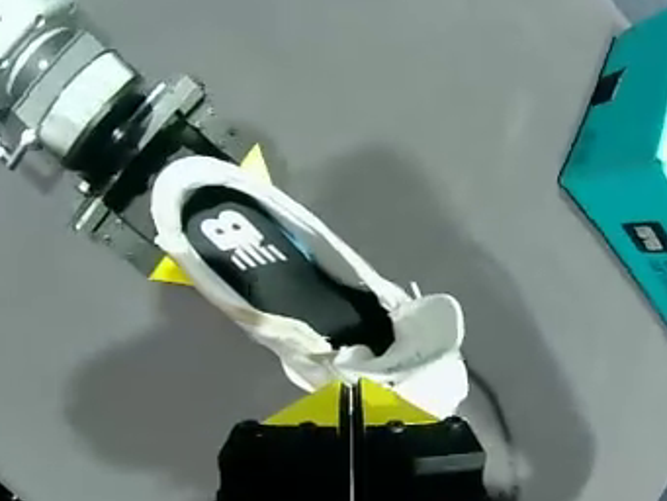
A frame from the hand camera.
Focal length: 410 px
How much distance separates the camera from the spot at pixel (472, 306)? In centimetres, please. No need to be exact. Its depth is about 38 centimetres.
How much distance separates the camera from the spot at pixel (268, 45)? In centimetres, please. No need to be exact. Its depth is about 34 centimetres.
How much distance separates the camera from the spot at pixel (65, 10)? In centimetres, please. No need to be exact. Its depth is about 19 centimetres.
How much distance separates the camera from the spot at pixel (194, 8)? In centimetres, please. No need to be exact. Its depth is about 32 centimetres.
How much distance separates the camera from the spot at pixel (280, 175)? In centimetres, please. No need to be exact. Its depth is about 34 centimetres.
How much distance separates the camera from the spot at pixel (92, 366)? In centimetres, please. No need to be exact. Its depth is about 30 centimetres.
